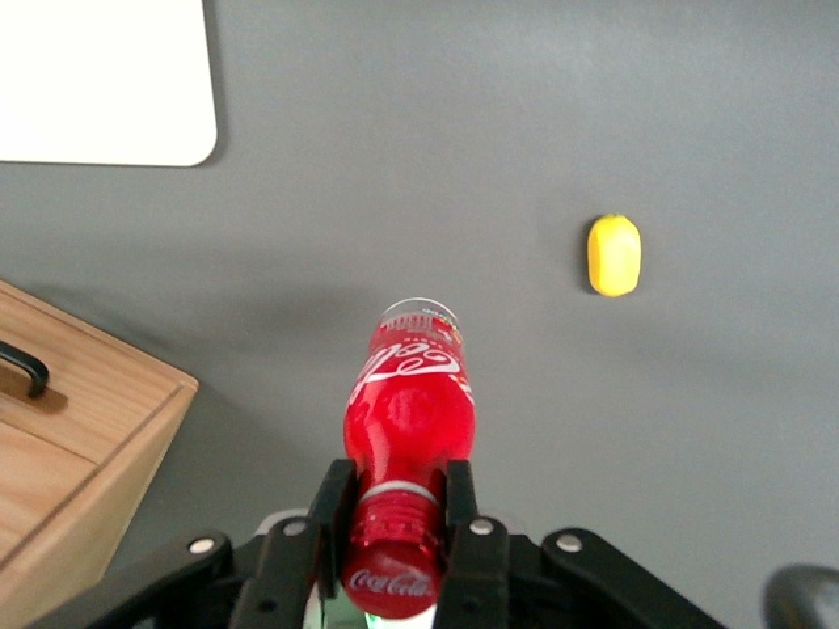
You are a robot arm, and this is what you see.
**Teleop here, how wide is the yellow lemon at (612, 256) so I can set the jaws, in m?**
0.053 meters.

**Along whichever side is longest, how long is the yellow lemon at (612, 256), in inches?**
3.2 inches.

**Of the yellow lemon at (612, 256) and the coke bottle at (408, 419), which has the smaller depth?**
The coke bottle.

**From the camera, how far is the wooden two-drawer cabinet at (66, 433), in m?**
0.425 meters.

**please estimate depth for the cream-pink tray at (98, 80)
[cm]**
46.2 centimeters.

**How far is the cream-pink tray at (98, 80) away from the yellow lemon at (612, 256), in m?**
0.507 meters.

